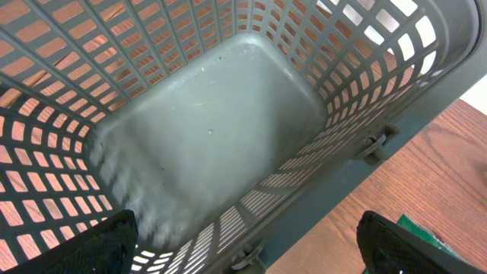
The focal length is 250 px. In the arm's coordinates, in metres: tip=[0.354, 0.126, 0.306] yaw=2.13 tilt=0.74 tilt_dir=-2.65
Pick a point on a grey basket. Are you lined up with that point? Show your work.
Grey basket: pixel (318, 71)
Spot straight below the gripper: (232, 213)
Offset right in the image: about 0.129 m
Offset up in the image: about 0.213 m
Image right, in the arm's axes = (cos(yaw), sin(yaw)) = (cos(2.13), sin(2.13)) = (-0.531, 0.848)
Image up, in the arm's axes = (-sin(yaw), cos(yaw)) = (-0.848, -0.531)
Move = offset right * image right + offset up * image up = 0.129 * (-0.531, 0.848) + 0.213 * (-0.848, -0.531) = (-0.249, -0.004) m
Target = tip + move = (0.354, 0.126) + (-0.249, -0.004) = (0.105, 0.122) m
Distance to move = sqrt((-0.249)^2 + (-0.004)^2) = 0.249 m
Lined up (within 0.02 m)? 0.249 >= 0.02, so no
